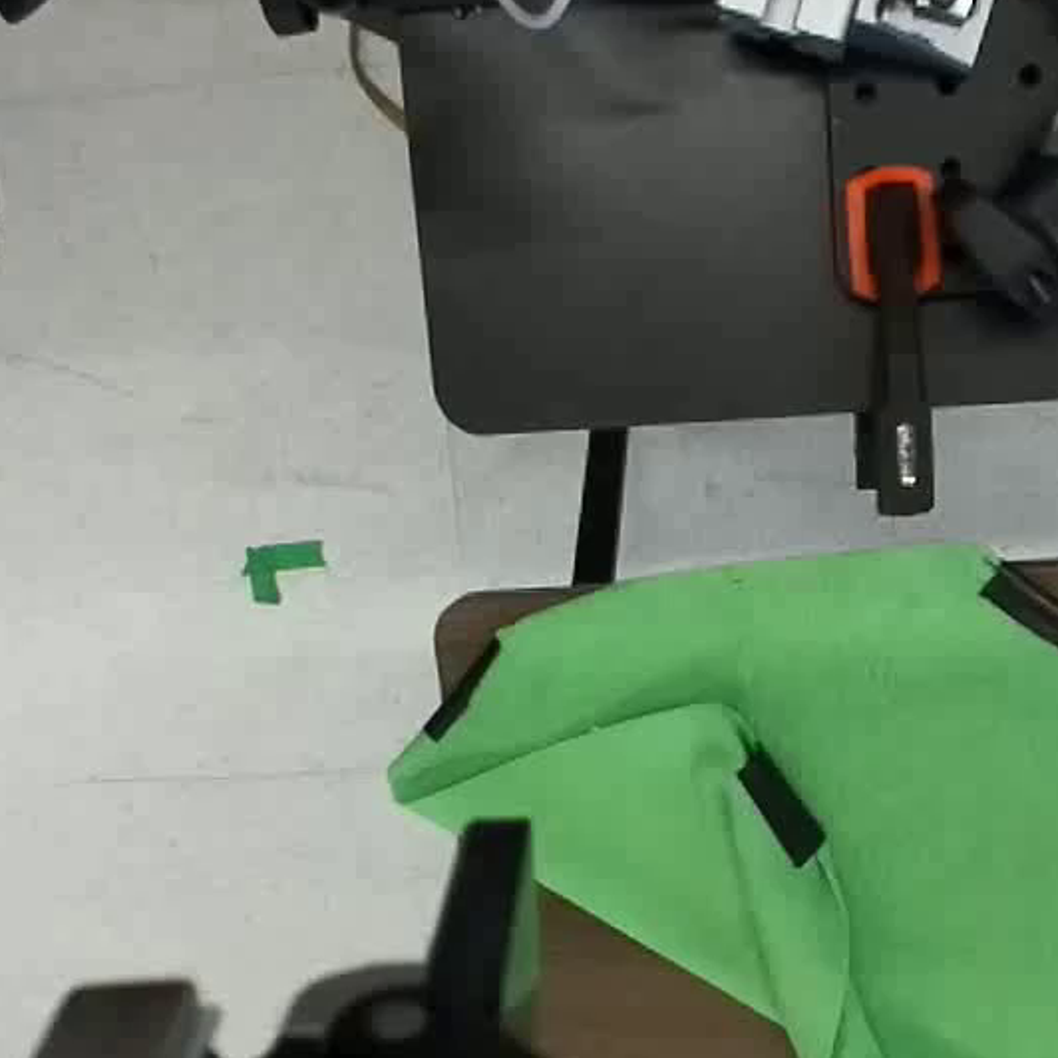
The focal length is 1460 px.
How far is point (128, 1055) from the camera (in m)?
0.105
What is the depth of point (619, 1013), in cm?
62.2
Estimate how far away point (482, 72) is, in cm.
48.1
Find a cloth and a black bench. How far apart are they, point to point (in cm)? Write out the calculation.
Cloth: at (971, 846), depth: about 56.9 cm
Black bench: at (653, 247), depth: about 48.8 cm
Difference in the image plane: about 24.1 cm
Depth difference = 56.9 - 48.8 = 8.1 cm
Total distance = sqrt(difference in the image plane^2 + depth difference^2) = sqrt(24.1^2 + 8.1^2) = 25.4 cm
